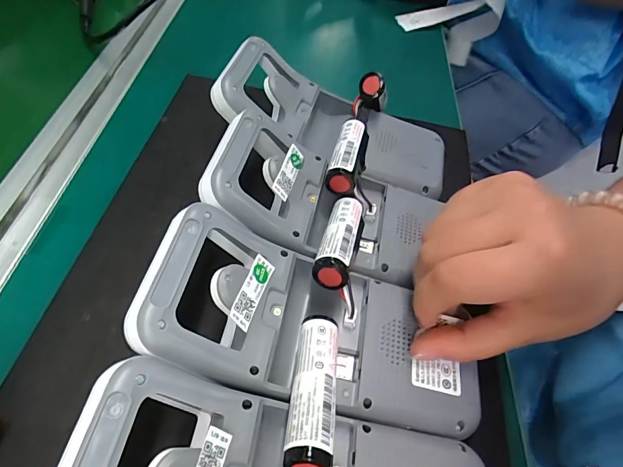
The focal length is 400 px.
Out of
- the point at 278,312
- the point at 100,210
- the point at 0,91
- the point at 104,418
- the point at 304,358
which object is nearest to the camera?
the point at 104,418

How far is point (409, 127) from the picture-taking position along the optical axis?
0.31m

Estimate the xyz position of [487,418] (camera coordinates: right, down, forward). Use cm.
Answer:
(8.8, 9.3, 20.0)

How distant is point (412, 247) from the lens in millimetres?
239

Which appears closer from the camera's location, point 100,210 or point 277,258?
point 277,258

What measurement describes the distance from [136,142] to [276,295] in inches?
8.39

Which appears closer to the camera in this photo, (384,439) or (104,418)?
(104,418)

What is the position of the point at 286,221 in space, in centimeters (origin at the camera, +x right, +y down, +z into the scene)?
(-1.4, -0.7, 22.1)

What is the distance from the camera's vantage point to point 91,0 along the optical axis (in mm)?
417

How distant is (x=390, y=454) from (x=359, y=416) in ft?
0.07

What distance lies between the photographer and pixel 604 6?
483mm

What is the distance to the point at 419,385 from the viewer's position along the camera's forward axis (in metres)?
0.19

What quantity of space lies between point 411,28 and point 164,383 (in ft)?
1.56

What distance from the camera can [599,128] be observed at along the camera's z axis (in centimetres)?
56.4

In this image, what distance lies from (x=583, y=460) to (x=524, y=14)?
1.675ft

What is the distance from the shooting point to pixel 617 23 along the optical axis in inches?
19.10

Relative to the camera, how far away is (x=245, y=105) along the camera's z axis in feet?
0.83

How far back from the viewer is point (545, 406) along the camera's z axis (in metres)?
0.26

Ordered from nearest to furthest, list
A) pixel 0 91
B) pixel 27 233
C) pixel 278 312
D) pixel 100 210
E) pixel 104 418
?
pixel 104 418
pixel 278 312
pixel 27 233
pixel 100 210
pixel 0 91

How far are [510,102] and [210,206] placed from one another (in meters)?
0.52

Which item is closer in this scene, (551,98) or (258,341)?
(258,341)

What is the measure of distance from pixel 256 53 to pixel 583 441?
31.1 centimetres

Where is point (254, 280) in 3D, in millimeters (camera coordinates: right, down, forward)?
(-27, 22, 191)
